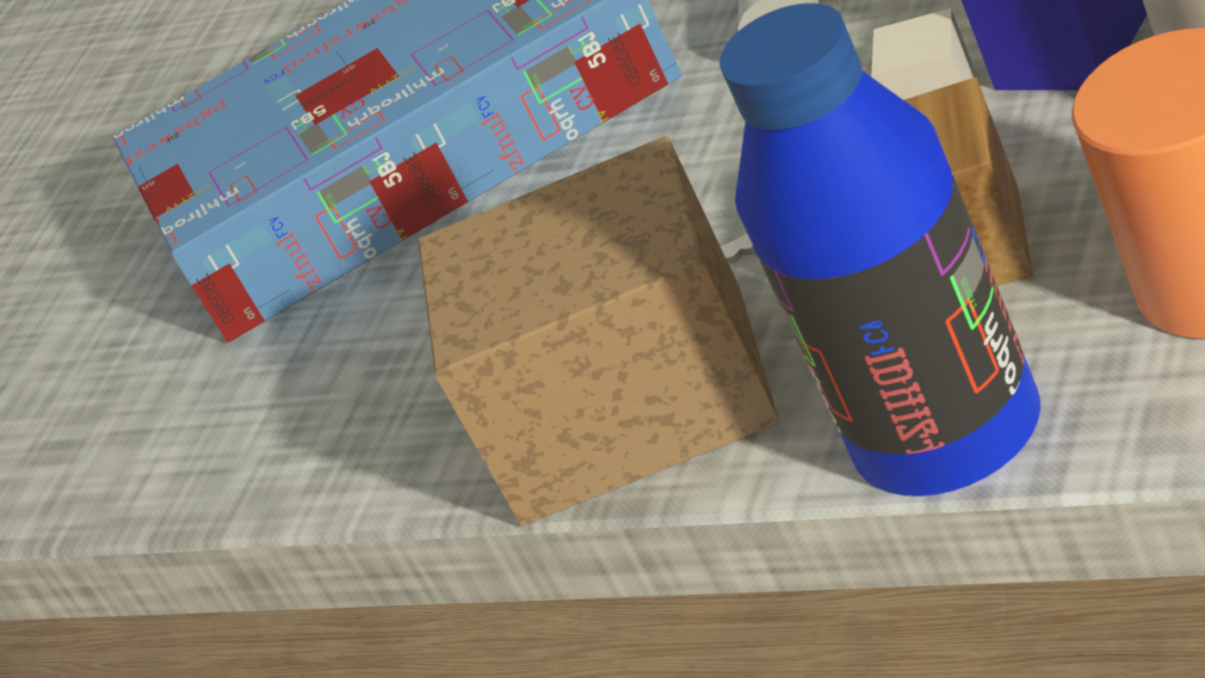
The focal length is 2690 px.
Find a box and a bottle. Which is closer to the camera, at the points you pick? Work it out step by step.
Box: at (592, 332), depth ~ 68.4 cm
Bottle: at (874, 260), depth ~ 62.1 cm
Compare the depths: 62.1 < 68.4
Answer: bottle
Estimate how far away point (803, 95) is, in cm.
60.5
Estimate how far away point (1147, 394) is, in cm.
66.4
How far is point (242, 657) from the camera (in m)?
1.96
